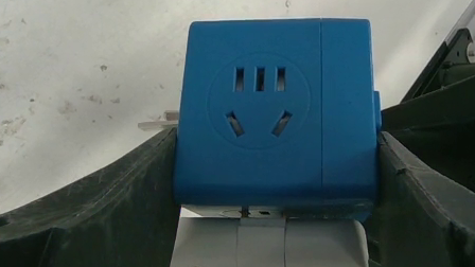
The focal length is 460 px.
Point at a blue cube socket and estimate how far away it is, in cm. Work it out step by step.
Position in the image: (278, 126)
Edges: (181, 108), (379, 116)
Apparent size = sqrt((379 - 181)^2 + (116 - 108)^2) = 198 px
Physical size: about 5.9 cm
Distance = focal length * physical size / apparent size = 460 * 5.9 / 198 = 13.7 cm
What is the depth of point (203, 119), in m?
0.137
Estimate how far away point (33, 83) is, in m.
0.259
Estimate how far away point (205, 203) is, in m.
0.131
